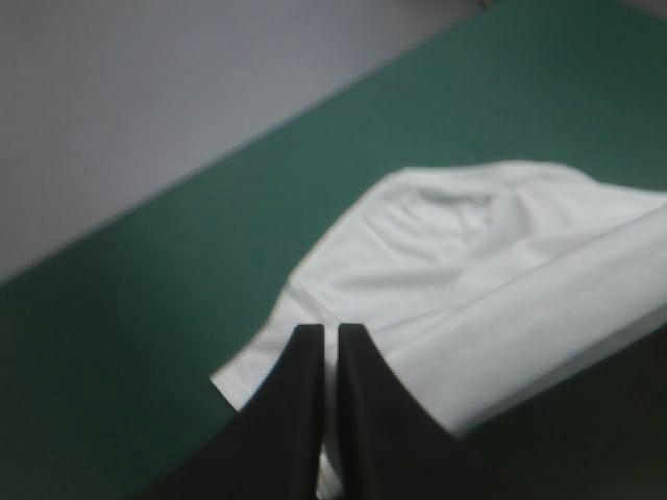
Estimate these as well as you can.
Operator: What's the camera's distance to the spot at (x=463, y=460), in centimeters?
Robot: about 6.7 cm
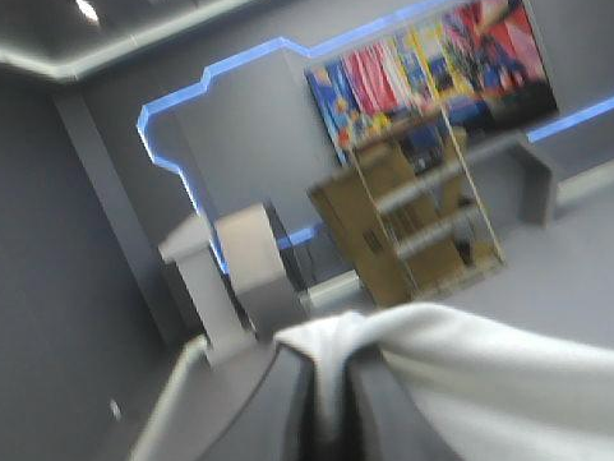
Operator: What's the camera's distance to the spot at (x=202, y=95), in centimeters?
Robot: about 593.2 cm
